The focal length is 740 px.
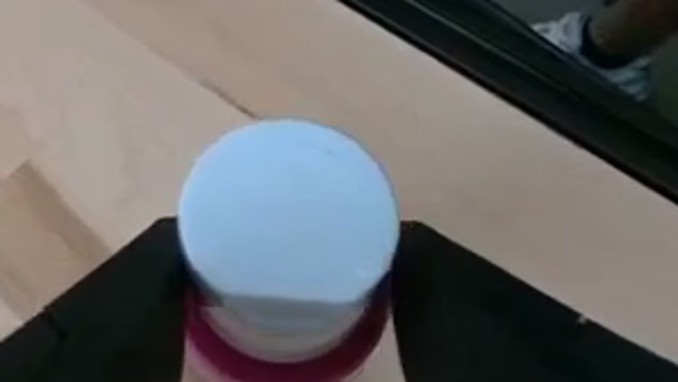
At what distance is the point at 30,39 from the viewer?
8.63 inches

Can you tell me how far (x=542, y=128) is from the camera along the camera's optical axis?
0.731 feet

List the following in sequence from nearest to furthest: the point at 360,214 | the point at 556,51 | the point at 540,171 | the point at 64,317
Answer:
the point at 64,317
the point at 360,214
the point at 540,171
the point at 556,51

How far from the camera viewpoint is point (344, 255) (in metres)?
0.09

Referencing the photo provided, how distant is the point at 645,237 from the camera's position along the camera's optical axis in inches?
8.24

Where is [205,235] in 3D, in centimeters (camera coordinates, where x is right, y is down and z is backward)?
(-1.7, 0.5, -9.0)

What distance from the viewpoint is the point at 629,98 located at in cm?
23.5

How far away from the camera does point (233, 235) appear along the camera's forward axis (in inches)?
3.55

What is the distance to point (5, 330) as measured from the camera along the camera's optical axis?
0.585 ft

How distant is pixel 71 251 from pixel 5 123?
47mm

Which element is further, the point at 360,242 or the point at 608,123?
the point at 608,123

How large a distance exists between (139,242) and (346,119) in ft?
0.42

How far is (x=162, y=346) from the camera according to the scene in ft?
0.28

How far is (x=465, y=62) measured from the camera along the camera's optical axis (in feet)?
0.76

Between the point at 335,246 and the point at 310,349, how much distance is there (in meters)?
0.02

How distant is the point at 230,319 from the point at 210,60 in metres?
0.14

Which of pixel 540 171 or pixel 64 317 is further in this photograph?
pixel 540 171

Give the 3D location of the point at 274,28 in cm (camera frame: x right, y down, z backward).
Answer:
(-2.1, -5.2, -23.0)

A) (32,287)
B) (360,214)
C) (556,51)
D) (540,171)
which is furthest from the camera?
(556,51)

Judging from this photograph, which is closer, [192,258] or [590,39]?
[192,258]

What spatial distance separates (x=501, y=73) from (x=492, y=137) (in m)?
0.02

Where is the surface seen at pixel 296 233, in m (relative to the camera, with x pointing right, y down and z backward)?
(-0.005, 0.005, -0.091)
